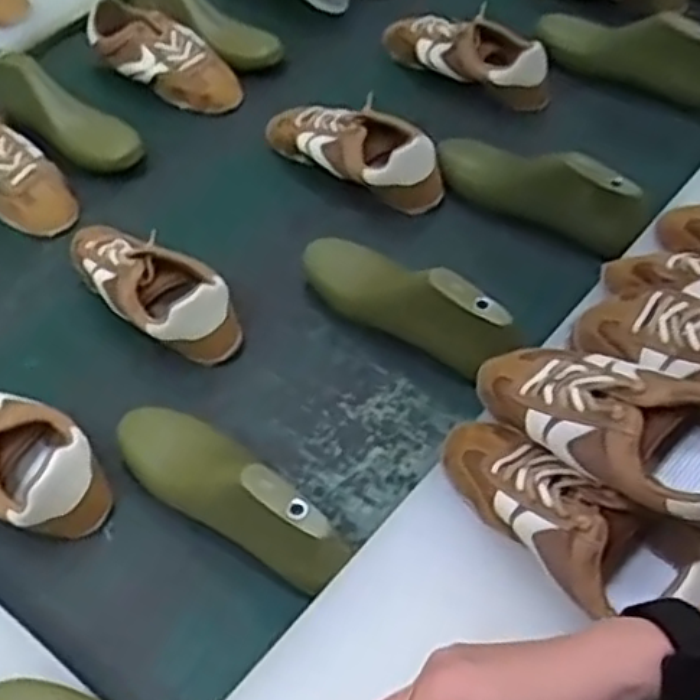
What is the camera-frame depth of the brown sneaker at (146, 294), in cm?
88.9
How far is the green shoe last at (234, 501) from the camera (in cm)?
72.5
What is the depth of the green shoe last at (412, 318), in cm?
84.5
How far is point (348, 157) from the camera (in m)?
0.968
